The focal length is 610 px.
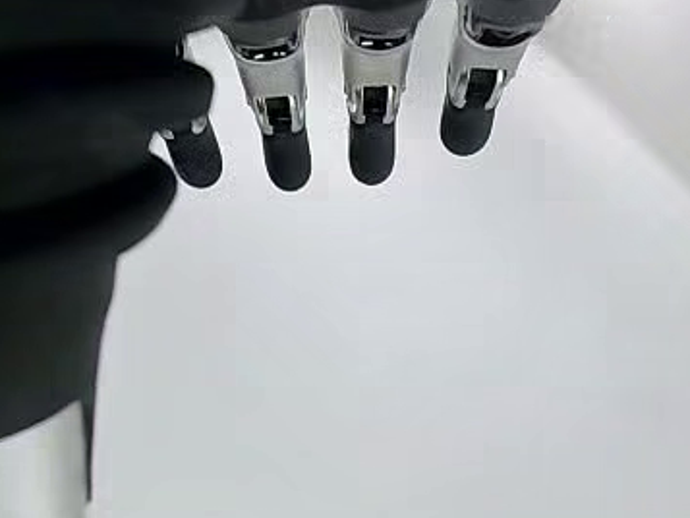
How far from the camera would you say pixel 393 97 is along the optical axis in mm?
162

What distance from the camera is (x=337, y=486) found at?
37.68 inches

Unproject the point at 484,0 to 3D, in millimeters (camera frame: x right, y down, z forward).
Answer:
(18, -34, 81)

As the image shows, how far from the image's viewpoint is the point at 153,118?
0.06 metres

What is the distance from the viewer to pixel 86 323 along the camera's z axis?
0.06m

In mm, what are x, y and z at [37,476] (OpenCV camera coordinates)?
(-32, 23, 63)

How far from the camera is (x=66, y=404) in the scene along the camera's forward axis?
6.3 centimetres

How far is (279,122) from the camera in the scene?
18.2 cm

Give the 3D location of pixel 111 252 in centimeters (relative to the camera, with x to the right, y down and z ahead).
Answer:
(-2.4, -0.1, 6.2)

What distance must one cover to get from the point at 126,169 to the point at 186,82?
0.037 feet

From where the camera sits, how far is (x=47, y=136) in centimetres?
4.9

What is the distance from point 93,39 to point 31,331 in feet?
0.09

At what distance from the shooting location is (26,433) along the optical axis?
5.9cm

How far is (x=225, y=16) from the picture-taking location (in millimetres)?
65
